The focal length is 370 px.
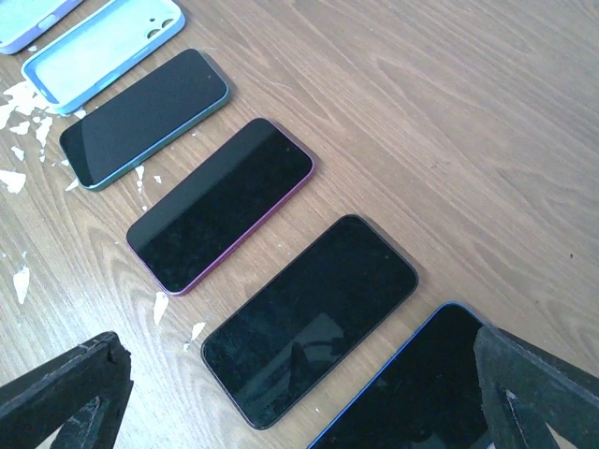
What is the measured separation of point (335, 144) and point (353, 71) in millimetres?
73

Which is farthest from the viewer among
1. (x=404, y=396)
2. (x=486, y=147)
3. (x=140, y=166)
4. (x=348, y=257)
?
(x=140, y=166)

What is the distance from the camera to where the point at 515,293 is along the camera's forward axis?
9.59 inches

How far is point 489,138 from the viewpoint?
281 mm

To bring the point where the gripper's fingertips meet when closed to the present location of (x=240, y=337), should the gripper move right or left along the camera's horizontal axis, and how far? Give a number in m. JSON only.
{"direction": "left", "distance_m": 0.042}

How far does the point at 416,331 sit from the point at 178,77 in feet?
0.930

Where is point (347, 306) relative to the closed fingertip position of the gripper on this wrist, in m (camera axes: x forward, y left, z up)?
(0.149, -0.031, -0.021)

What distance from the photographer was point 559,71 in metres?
0.293

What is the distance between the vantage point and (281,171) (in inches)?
11.04

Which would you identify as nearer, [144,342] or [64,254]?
[144,342]

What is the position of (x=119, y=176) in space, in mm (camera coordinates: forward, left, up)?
(302, 151, 41)

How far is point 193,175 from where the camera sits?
28.9 centimetres

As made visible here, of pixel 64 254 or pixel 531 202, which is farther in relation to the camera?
pixel 64 254

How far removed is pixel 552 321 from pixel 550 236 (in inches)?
2.31

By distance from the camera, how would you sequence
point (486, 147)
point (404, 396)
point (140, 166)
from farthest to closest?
point (140, 166), point (486, 147), point (404, 396)

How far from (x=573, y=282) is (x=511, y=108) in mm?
139

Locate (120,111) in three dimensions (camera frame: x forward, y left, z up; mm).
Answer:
(317, 158, 100)

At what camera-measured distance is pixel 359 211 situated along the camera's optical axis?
273 mm

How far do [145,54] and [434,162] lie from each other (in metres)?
0.279

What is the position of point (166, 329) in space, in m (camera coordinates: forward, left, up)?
(0.260, 0.096, -0.074)

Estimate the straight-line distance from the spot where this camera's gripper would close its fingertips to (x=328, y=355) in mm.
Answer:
151

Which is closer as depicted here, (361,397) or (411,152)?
(361,397)

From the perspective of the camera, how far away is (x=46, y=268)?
285 mm

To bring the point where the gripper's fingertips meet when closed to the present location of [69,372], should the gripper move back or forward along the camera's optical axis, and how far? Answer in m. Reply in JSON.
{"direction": "back", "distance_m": 0.025}

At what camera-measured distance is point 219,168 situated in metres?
0.288

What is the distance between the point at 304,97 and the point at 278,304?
0.573 feet

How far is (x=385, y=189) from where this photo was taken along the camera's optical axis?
0.277m
